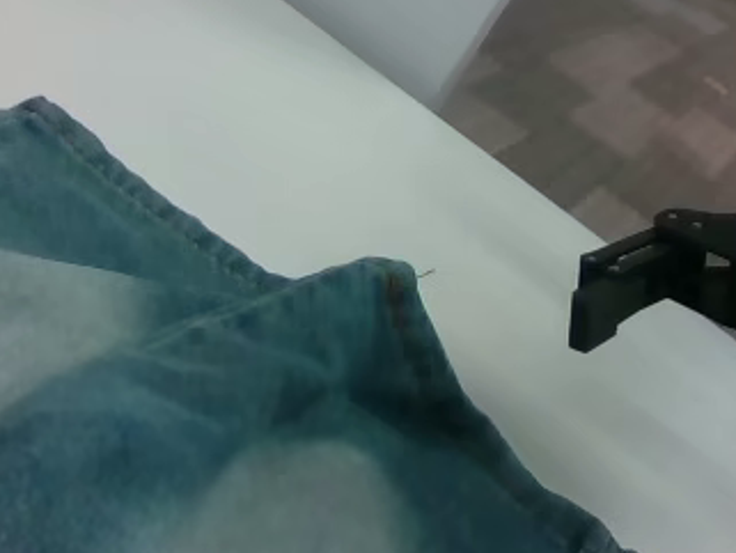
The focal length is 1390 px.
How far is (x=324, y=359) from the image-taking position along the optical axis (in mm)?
508

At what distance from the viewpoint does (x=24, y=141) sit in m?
0.557

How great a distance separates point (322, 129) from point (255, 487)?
0.344 meters

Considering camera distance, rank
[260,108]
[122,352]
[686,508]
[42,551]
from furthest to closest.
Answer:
[260,108] > [686,508] > [122,352] > [42,551]

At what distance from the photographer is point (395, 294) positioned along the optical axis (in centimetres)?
53.4

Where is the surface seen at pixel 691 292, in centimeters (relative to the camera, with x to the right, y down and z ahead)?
(11.2, 0.6, 49.2)

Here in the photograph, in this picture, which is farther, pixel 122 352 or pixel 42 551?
pixel 122 352

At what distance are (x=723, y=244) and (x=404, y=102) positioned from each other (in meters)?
0.419

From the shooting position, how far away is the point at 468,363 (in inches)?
24.40

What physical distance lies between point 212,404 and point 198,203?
178 mm

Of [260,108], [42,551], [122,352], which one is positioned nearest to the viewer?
[42,551]

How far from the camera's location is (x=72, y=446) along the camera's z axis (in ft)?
1.170

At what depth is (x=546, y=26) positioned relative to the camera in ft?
14.844

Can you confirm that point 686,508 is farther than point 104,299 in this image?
Yes

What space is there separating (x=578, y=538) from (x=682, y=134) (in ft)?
12.753

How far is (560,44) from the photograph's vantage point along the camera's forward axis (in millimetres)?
4418

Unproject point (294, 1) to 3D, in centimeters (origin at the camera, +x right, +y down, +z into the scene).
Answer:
(-4.9, -18.2, 92.7)

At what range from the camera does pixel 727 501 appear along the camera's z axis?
0.648 m

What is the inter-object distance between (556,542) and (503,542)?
2.8 centimetres

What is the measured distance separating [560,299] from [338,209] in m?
0.140

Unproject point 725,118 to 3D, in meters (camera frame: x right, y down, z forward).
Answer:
(1.199, -0.532, 4.773)

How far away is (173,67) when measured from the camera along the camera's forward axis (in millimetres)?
714

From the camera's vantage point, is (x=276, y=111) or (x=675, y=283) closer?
(x=675, y=283)
